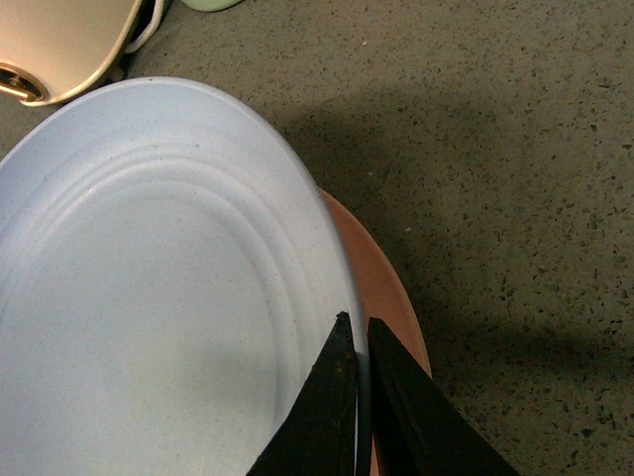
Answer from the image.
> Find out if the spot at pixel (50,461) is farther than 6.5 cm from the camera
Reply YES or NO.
YES
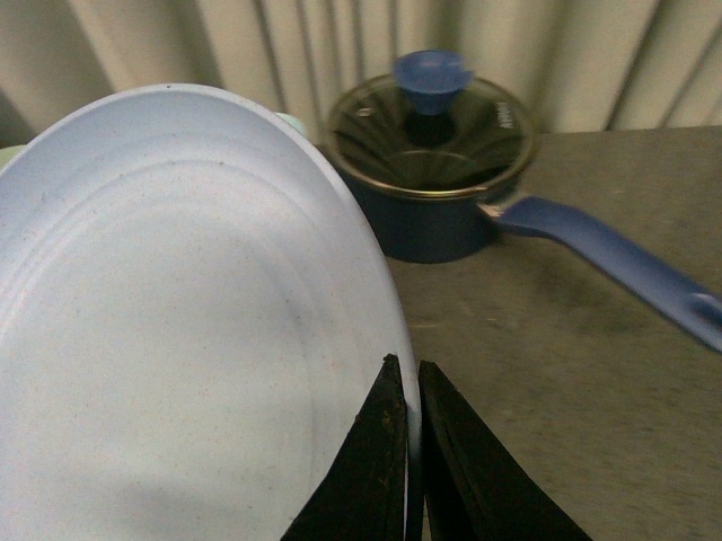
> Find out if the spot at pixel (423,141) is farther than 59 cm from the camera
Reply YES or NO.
NO
